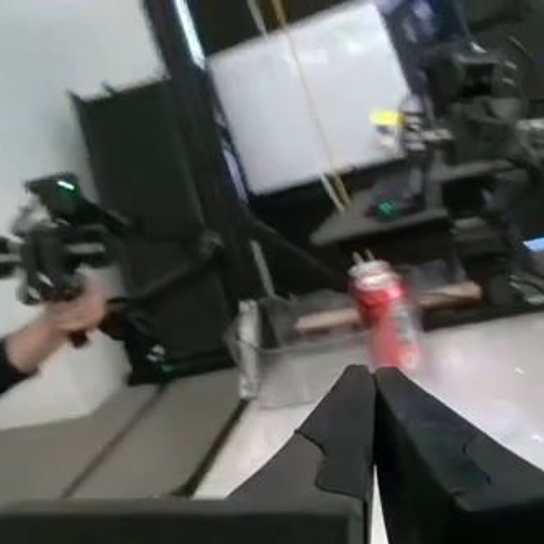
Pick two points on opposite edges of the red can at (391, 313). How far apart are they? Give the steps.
Real size ≈ 6.6 cm
Edge pixels: (362, 322), (411, 308)
Size in the image = √((411 - 362)² + (322 - 308)²) = 51 px
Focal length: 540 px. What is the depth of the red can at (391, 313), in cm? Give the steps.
Distance = focal length × real size / size in the image = 540 × 6.6 / 51 = 69.9 cm
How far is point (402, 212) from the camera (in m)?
1.35
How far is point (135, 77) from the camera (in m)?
2.96
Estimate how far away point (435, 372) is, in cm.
67.9
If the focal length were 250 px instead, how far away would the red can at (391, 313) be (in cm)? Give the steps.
Distance = focal length × real size / size in the image = 250 × 6.6 / 51 = 32.4 cm
